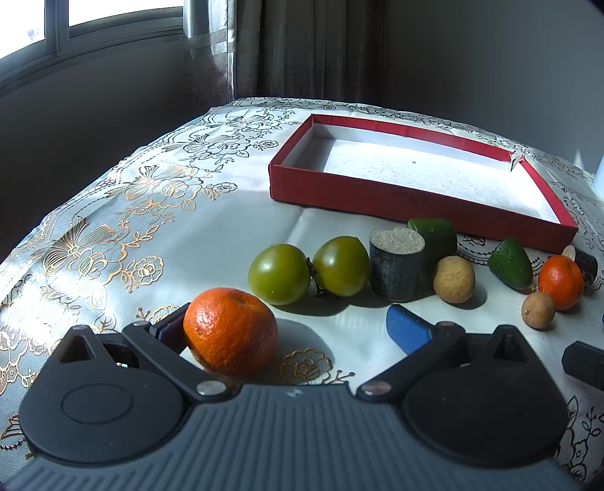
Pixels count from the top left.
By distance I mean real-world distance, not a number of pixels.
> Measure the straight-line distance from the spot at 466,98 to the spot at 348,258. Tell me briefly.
About 1213mm.
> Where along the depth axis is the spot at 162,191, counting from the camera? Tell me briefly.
Looks like 259mm.
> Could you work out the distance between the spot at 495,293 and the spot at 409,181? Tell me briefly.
156mm
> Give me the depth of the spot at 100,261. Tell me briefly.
177mm from the camera.
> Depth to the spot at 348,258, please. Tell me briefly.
About 150mm from the camera.
